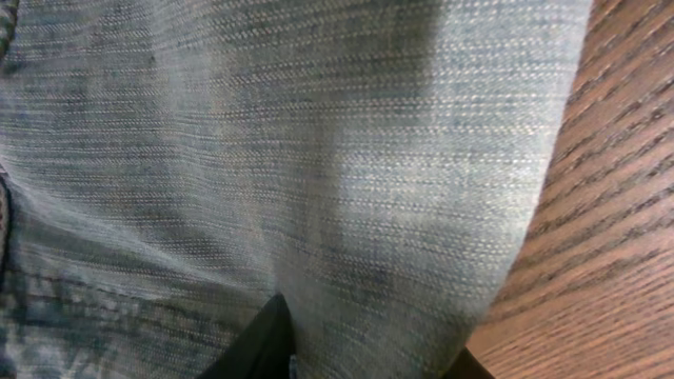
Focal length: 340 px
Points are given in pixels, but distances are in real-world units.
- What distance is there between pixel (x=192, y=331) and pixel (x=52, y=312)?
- 57 millimeters
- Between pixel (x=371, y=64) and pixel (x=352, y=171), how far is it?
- 21 millimeters
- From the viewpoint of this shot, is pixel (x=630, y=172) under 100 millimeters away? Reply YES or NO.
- YES
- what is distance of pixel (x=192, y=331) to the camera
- 109 millimeters
